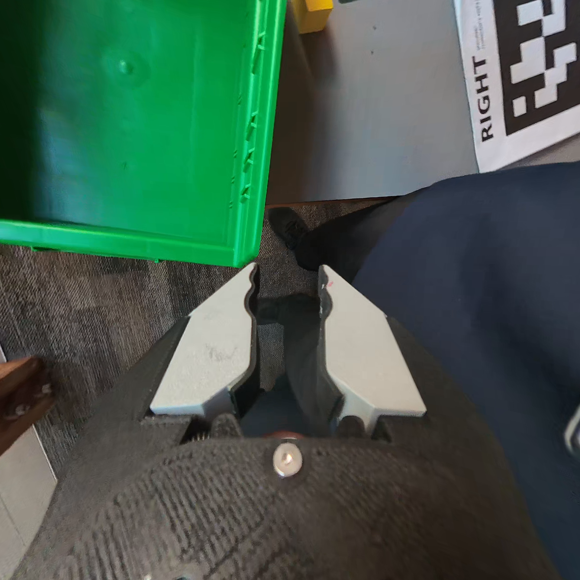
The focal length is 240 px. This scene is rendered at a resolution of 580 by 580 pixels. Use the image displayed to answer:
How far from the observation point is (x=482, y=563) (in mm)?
38

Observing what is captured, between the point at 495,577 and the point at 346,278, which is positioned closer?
the point at 495,577

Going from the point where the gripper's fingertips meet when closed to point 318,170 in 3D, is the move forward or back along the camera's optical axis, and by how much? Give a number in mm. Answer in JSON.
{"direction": "forward", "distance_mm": 109}

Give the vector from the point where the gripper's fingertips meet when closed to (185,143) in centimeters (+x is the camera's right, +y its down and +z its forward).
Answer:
(-9.4, -11.7, 6.8)

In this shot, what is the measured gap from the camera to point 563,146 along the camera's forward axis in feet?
1.145

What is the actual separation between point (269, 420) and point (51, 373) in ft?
2.811

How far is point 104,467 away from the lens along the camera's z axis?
0.052 m

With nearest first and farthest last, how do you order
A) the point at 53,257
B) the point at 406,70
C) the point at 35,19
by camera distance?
the point at 35,19, the point at 406,70, the point at 53,257

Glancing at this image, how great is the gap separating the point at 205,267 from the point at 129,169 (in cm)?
71.5

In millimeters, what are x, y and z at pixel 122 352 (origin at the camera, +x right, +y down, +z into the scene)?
(-607, 228, 883)

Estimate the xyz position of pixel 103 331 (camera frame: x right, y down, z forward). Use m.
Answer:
(-0.652, 0.147, 0.853)

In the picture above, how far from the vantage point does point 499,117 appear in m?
0.309

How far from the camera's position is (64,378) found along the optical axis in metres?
0.846

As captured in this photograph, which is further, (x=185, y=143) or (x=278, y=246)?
(x=278, y=246)

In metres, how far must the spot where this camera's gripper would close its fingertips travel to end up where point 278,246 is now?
0.828

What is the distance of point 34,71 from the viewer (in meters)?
0.184

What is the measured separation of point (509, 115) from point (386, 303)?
32.2 centimetres

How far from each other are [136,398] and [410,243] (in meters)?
0.233

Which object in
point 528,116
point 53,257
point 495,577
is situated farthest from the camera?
point 53,257

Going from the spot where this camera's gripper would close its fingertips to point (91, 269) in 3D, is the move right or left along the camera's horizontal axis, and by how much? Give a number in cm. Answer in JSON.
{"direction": "left", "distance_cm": 65.6}

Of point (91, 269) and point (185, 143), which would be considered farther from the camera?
point (91, 269)

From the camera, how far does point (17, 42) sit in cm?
17.9

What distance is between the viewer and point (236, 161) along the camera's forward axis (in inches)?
8.85

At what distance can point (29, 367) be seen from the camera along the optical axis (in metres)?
0.769

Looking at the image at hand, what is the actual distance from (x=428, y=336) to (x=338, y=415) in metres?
0.134

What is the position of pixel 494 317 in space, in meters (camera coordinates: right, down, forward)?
(0.128, 0.017, 0.152)

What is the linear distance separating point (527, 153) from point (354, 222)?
24.0cm
